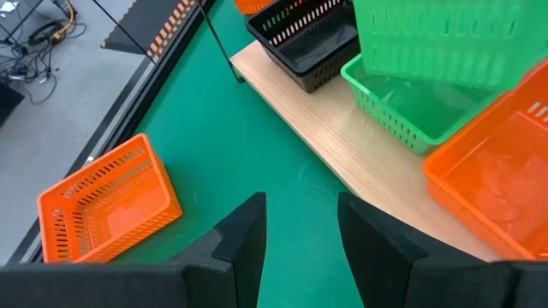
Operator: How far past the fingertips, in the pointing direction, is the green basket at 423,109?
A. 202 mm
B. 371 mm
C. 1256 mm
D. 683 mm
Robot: A
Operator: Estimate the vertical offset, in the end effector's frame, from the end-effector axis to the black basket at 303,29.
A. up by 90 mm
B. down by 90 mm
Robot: A
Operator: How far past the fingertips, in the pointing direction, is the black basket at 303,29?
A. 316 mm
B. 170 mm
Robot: A
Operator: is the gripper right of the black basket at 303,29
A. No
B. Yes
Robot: A
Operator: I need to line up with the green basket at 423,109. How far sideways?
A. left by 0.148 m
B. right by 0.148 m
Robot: B
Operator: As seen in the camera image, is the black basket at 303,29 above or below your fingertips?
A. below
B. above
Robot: B
